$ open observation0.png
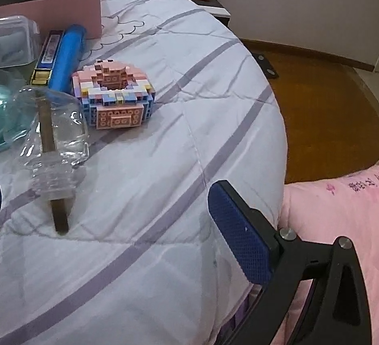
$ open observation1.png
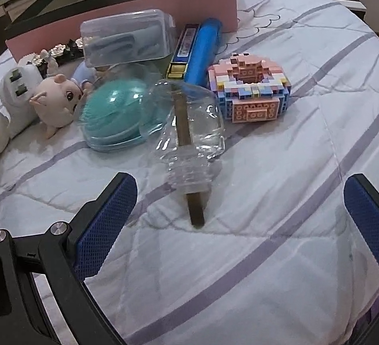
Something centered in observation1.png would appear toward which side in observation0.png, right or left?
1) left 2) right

1

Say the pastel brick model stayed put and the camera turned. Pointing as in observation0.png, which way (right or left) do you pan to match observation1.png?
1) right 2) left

2

